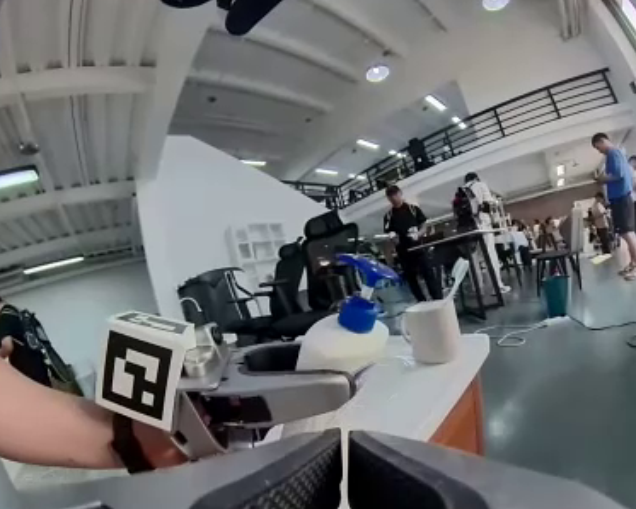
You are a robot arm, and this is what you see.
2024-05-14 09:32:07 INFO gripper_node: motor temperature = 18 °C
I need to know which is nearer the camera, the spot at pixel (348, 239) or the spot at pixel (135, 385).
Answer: Pretty sure it's the spot at pixel (135, 385).
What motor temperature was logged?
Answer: The logged motor temperature was 18 °C.
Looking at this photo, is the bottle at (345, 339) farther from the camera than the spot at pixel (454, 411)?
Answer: no
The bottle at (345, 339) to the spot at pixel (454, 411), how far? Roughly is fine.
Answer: They're about 25cm apart.
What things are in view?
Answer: A spray bottle, a white mug, office chairs, a gripper with a black and white marker, and several people are in view.
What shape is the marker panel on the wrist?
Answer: Roughly square
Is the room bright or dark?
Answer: Bright and evenly lit
